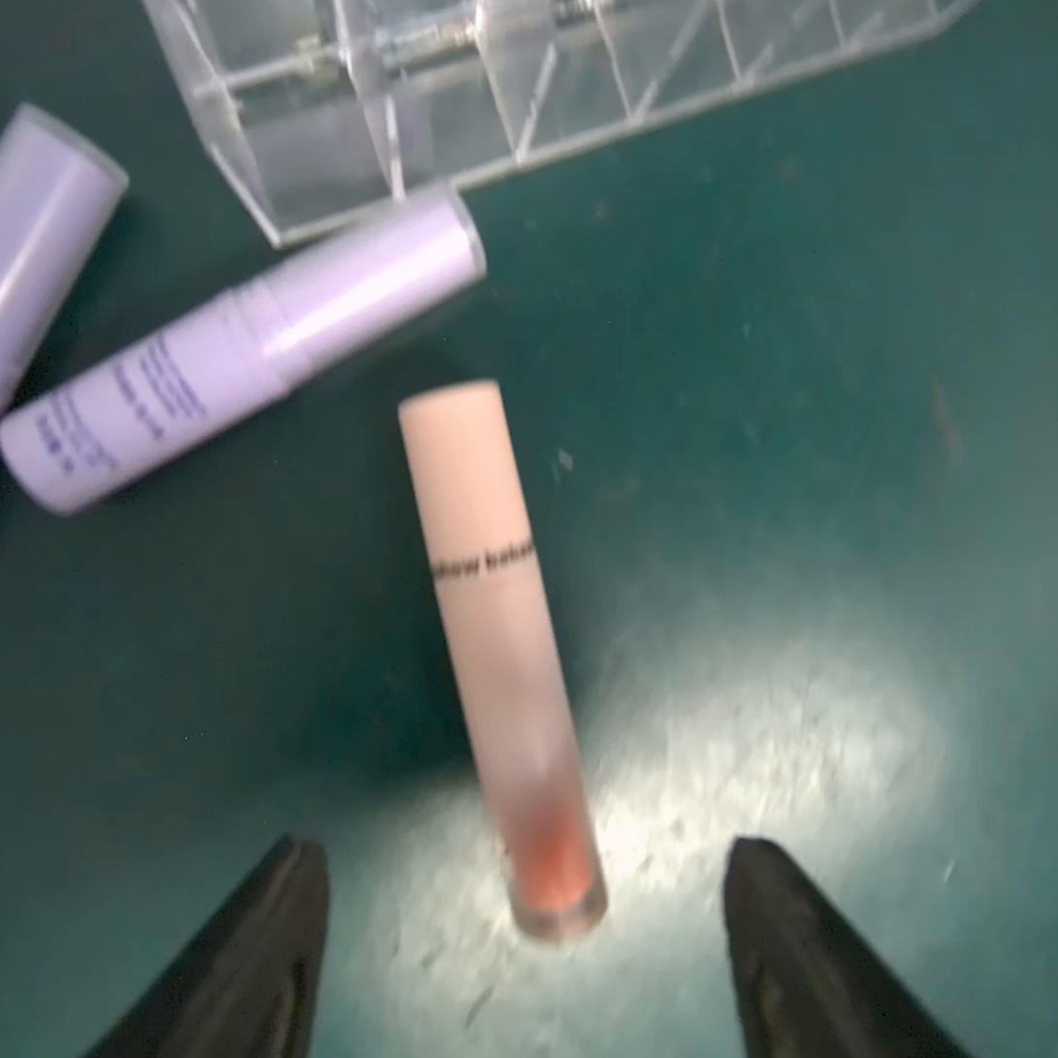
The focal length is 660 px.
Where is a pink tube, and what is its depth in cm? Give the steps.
Pixel: (481, 585)
Edges: (444, 390), (569, 938)
Apparent size = √((569 − 444)² + (938 − 390)²) = 562 px
Physical size ≈ 8.8 cm
Depth = focal length × physical size / apparent size = 660 × 8.8 / 562 = 10.3 cm
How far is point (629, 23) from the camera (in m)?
0.125
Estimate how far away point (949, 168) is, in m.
0.137
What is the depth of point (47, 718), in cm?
11.5
